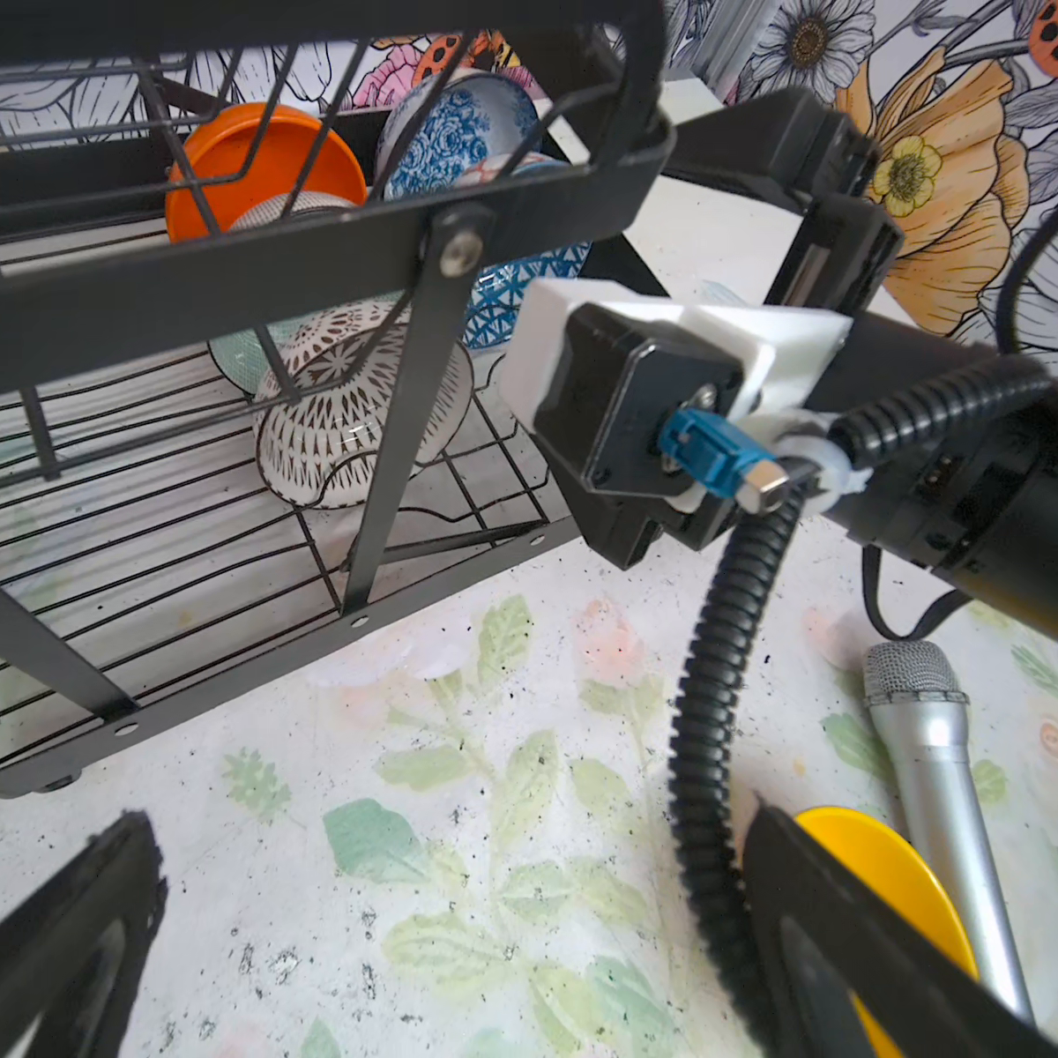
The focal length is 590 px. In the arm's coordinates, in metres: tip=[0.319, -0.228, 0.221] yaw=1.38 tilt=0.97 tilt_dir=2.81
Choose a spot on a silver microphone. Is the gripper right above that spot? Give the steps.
Silver microphone: pixel (918, 703)
Spot straight below the gripper: (352, 852)
Gap right in the picture ≈ 0.306 m
Gap up in the picture ≈ 0.066 m
Picture right, in the arm's axes = (cos(yaw), sin(yaw)) = (cos(1.38), sin(1.38)) = (0.190, 0.982)
Picture up, in the arm's axes = (-sin(yaw), cos(yaw)) = (-0.982, 0.190)
Move = gap right × picture right + gap up × picture up = 0.306 × (0.190, 0.982) + 0.066 × (-0.982, 0.190) = (-0.007, 0.313) m
Goal = tip + move = (0.319, -0.228) + (-0.007, 0.313) = (0.312, 0.085) m
Distance to move = √((-0.007)² + 0.313²) = 0.313 m
Lined up (within 0.02 m)? 0.313 ≥ 0.02, so no
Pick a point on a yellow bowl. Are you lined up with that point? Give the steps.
Yellow bowl: pixel (853, 835)
Spot straight below the gripper: (352, 852)
Gap right in the picture ≈ 0.231 m
Gap up in the picture ≈ 0.005 m
Picture right, in the arm's axes = (cos(yaw), sin(yaw)) = (cos(1.38), sin(1.38)) = (0.190, 0.982)
Picture up, in the arm's axes = (-sin(yaw), cos(yaw)) = (-0.982, 0.190)
Move = gap right × picture right + gap up × picture up = 0.231 × (0.190, 0.982) + 0.005 × (-0.982, 0.190) = (0.039, 0.228) m
Goal = tip + move = (0.319, -0.228) + (0.039, 0.228) = (0.358, 0.000) m
Distance to move = √(0.039² + 0.228²) = 0.231 m
Lined up (within 0.02 m)? 0.231 ≥ 0.02, so no
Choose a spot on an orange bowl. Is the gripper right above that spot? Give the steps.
Orange bowl: pixel (219, 148)
Spot straight below the gripper: (352, 852)
Gap right in the picture ≈ -0.095 m
Gap up in the picture ≈ 0.288 m
Picture right, in the arm's axes = (cos(yaw), sin(yaw)) = (cos(1.38), sin(1.38)) = (0.190, 0.982)
Picture up, in the arm's axes = (-sin(yaw), cos(yaw)) = (-0.982, 0.190)
Move = gap right × picture right + gap up × picture up = -0.095 × (0.190, 0.982) + 0.288 × (-0.982, 0.190) = (-0.301, -0.039) m
Goal = tip + move = (0.319, -0.228) + (-0.301, -0.039) = (0.018, -0.267) m
Distance to move = √((-0.301)² + (-0.039)²) = 0.304 m
Lined up (within 0.02 m)? 0.304 ≥ 0.02, so no
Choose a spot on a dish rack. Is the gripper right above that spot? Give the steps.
Dish rack: pixel (100, 490)
Spot straight below the gripper: (352, 852)
Gap right in the picture ≈ -0.143 m
Gap up in the picture ≈ 0.157 m
Picture right, in the arm's axes = (cos(yaw), sin(yaw)) = (cos(1.38), sin(1.38)) = (0.190, 0.982)
Picture up, in the arm's axes = (-sin(yaw), cos(yaw)) = (-0.982, 0.190)
Move = gap right × picture right + gap up × picture up = -0.143 × (0.190, 0.982) + 0.157 × (-0.982, 0.190) = (-0.181, -0.111) m
Goal = tip + move = (0.319, -0.228) + (-0.181, -0.111) = (0.138, -0.339) m
Distance to move = √((-0.181)² + (-0.111)²) = 0.212 m
Lined up (within 0.02 m)? 0.212 ≥ 0.02, so no
